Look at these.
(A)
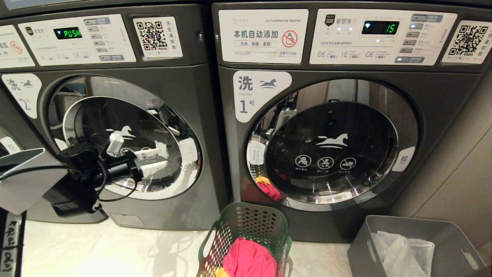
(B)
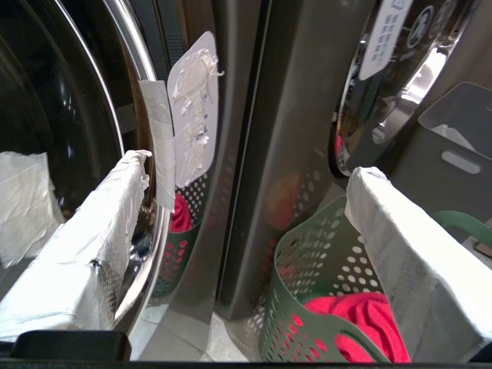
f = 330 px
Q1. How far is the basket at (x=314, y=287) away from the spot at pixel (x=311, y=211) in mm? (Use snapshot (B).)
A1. 202 mm

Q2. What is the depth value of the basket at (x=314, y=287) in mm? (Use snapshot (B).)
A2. 690 mm

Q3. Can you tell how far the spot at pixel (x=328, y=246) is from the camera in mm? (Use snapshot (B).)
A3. 632 mm

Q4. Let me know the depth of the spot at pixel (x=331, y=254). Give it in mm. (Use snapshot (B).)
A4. 639 mm

